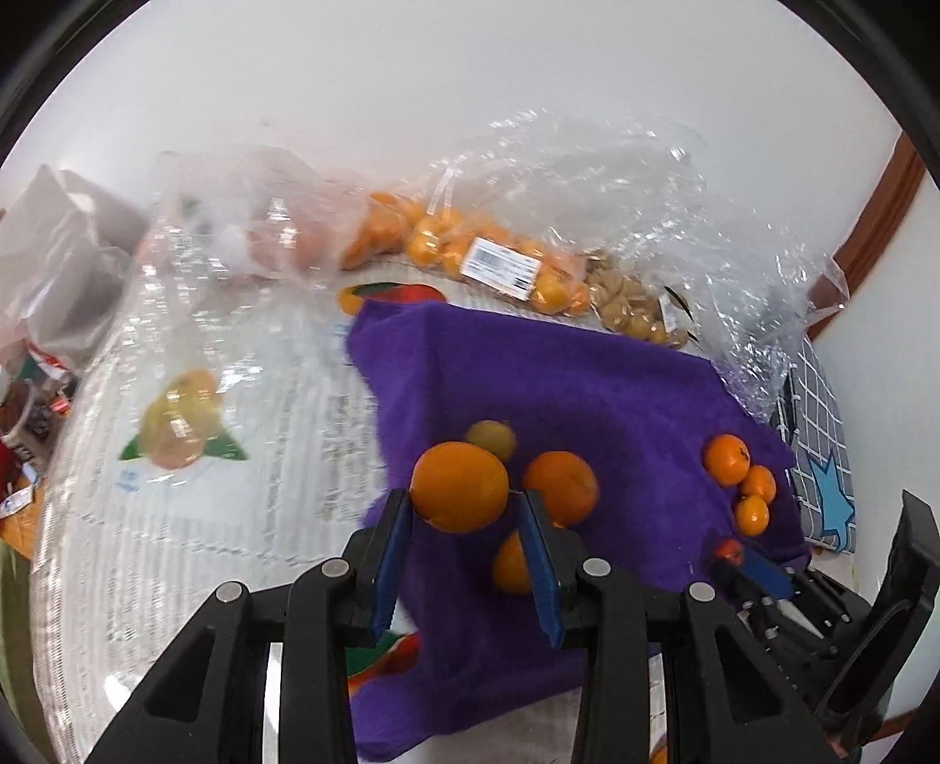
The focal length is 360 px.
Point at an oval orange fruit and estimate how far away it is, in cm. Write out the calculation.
Position in the image: (458, 489)
Endpoints: (411, 480), (508, 496)
Apparent span = √((508 - 411)² + (496 - 480)²) = 98 px
True span ≈ 3.1 cm
Distance = focal length × true span / apparent span = 360 × 3.1 / 98 = 11.4 cm
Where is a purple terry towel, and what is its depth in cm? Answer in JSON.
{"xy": [638, 409], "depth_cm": 26.1}
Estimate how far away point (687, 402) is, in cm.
28.2
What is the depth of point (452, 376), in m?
0.213
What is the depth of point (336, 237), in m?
0.219
